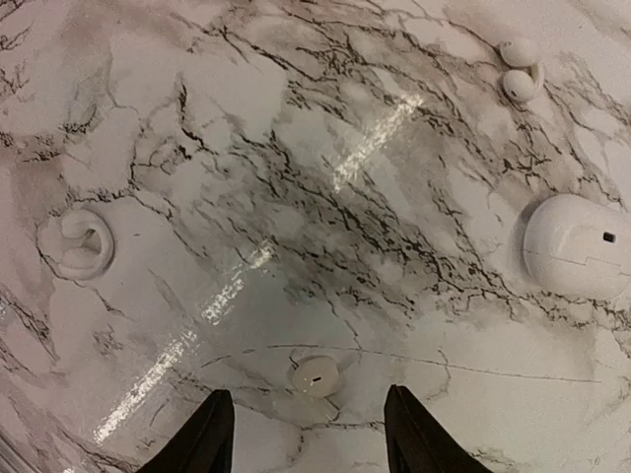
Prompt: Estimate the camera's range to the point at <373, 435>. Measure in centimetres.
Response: Close to 13.1 centimetres.

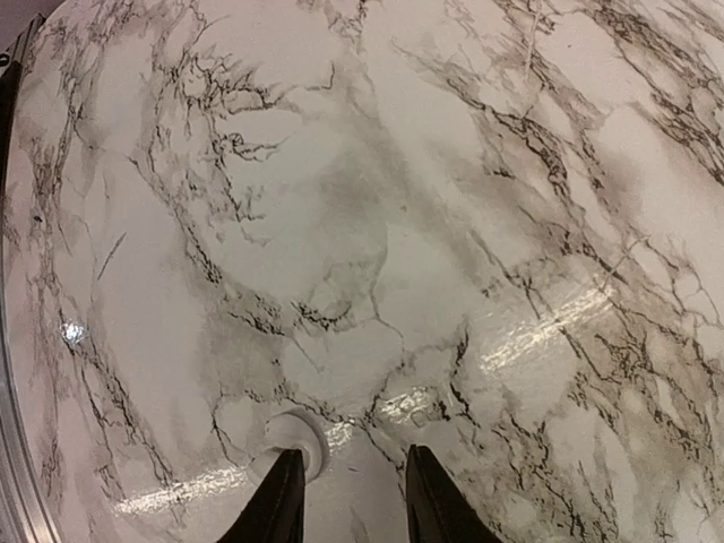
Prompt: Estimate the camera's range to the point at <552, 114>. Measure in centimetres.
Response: Close to 13.1 centimetres.

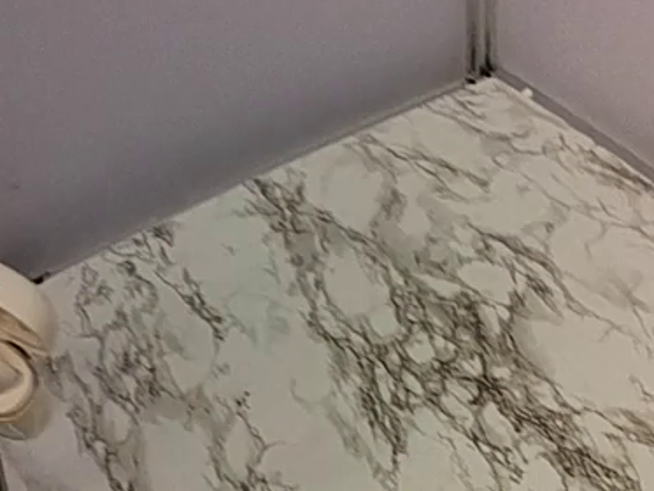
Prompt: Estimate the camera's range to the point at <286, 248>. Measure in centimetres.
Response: Close to 58.9 centimetres.

